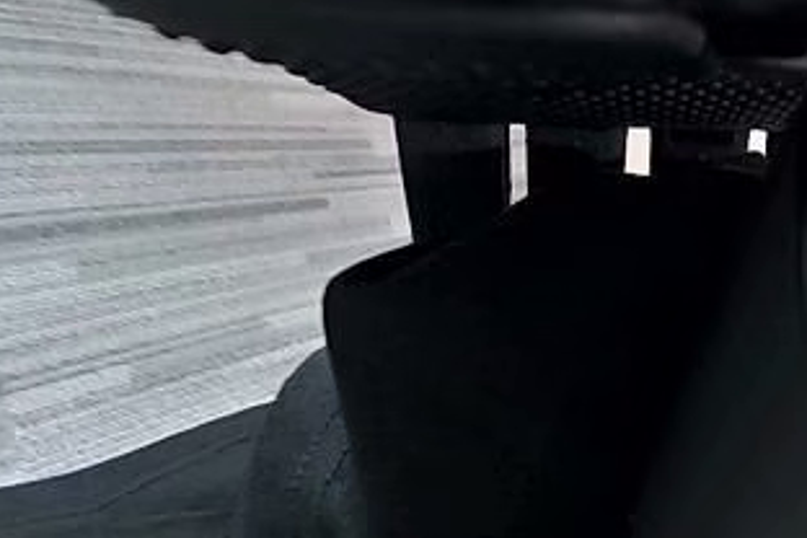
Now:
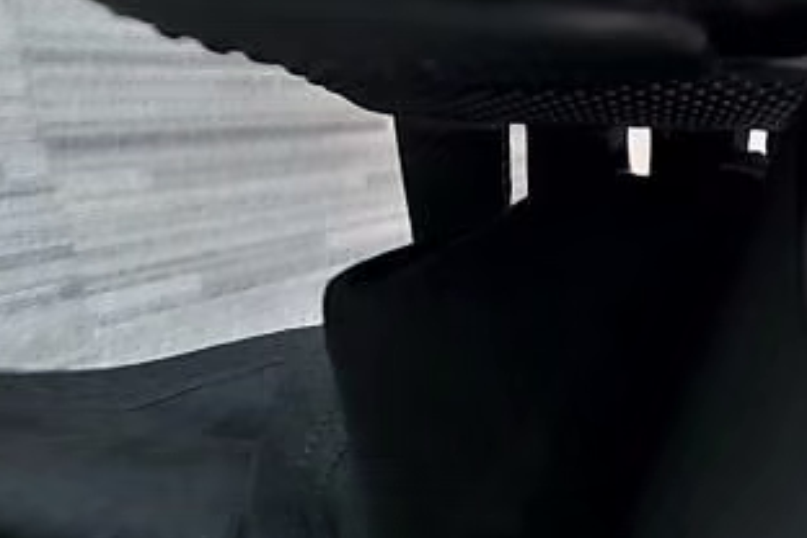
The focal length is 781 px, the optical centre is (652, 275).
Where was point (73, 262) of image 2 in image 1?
out of view
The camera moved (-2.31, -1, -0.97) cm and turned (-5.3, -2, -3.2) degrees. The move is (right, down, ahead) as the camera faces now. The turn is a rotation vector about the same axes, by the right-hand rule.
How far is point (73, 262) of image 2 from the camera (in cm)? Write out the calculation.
Same point in image 1: out of view, so can't triangulate
Depth by eye ≈ 65.5 cm
